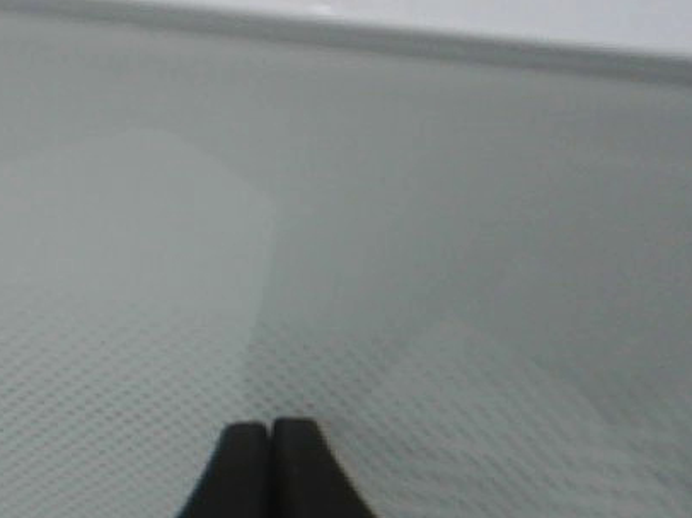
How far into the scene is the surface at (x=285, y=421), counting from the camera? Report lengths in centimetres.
12 centimetres
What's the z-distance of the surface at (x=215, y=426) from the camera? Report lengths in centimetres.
13 centimetres
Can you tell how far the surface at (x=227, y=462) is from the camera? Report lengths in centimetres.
10 centimetres
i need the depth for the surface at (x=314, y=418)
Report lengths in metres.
0.13 metres
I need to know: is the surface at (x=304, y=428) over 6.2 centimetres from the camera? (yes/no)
Yes
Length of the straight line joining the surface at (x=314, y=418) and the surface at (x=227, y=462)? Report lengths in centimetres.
3 centimetres
